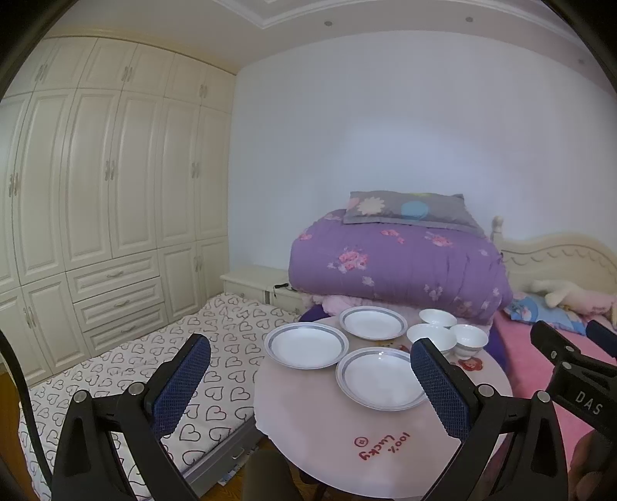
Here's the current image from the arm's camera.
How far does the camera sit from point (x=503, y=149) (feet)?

Maybe 3.5 feet.

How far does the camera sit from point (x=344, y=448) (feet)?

Maybe 0.8 feet.

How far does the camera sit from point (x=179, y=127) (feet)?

Maybe 5.3 feet.

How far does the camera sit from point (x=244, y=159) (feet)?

Maybe 6.7 feet.

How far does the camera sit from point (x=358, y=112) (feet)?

Maybe 4.9 feet.

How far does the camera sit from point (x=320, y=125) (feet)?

Maybe 5.4 feet.

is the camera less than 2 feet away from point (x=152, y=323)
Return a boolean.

false

